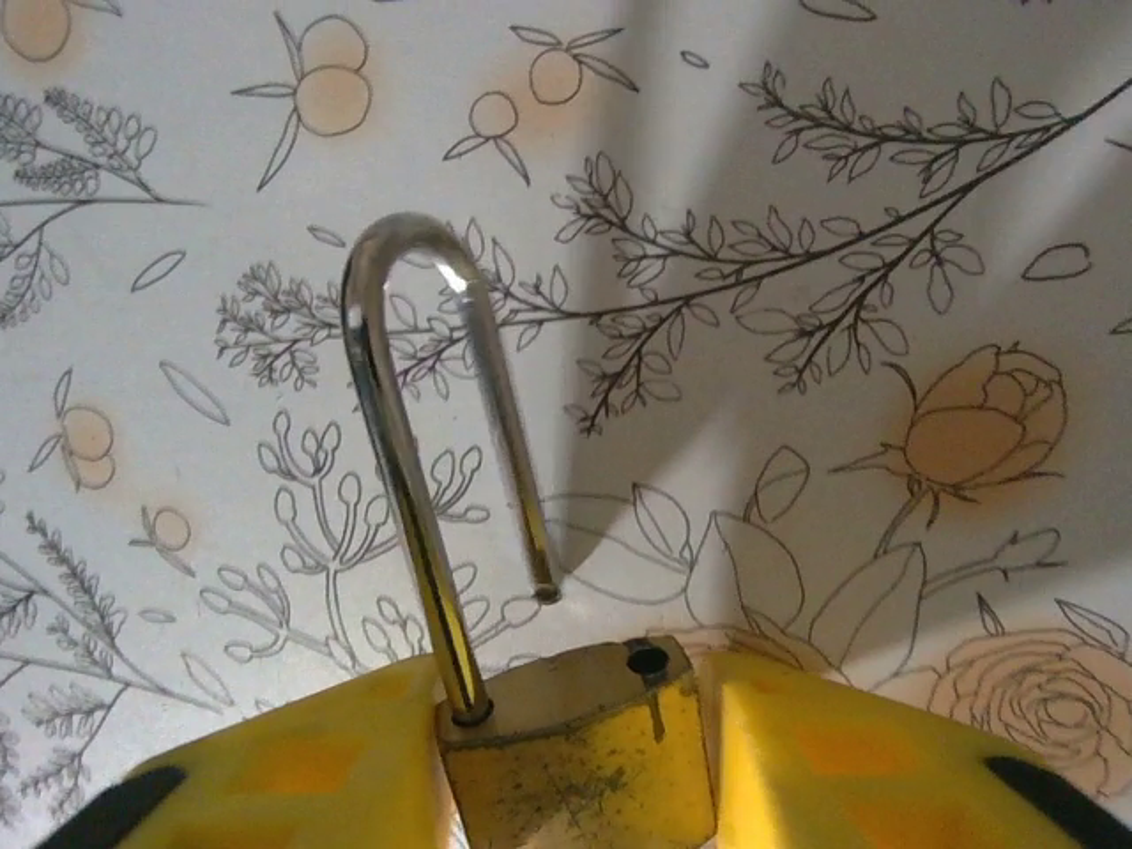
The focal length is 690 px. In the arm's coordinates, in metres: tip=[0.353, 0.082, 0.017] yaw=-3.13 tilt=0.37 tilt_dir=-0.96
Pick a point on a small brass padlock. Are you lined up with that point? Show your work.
Small brass padlock: at (575, 750)
Going straight down, the gripper lands at: (579, 687)
Offset right in the picture ≈ 0.002 m
Offset up in the picture ≈ 0.001 m
Picture right, in the arm's axes = (cos(yaw), sin(yaw)) = (cos(-3.13), sin(-3.13)) = (-1.000, -0.012)
Picture up, in the arm's axes = (-sin(yaw), cos(yaw)) = (0.012, -1.000)
Move = offset right × picture right + offset up × picture up = 0.002 × (-1.000, -0.012) + 0.001 × (0.012, -1.000) = (-0.002, -0.001) m
Target = tip + move = (0.353, 0.082) + (-0.002, -0.001) = (0.351, 0.081) m
Distance to move = √((-0.002)² + (-0.001)²) = 0.002 m
Lined up (within 0.02 m)? 0.002 < 0.02, so yes
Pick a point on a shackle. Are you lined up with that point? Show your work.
Shackle: at (402, 234)
Going straight down, the gripper lands at: (579, 687)
Offset right in the picture ≈ -0.020 m
Offset up in the picture ≈ 0.059 m
Picture right, in the arm's axes = (cos(yaw), sin(yaw)) = (cos(-3.13), sin(-3.13)) = (-1.000, -0.012)
Picture up, in the arm's axes = (-sin(yaw), cos(yaw)) = (0.012, -1.000)
Move = offset right × picture right + offset up × picture up = -0.020 × (-1.000, -0.012) + 0.059 × (0.012, -1.000) = (0.021, -0.059) m
Target = tip + move = (0.353, 0.082) + (0.021, -0.059) = (0.374, 0.023) m
Distance to move = √(0.021² + (-0.059)²) = 0.063 m
Lined up (within 0.02 m)? 0.063 ≥ 0.02, so no
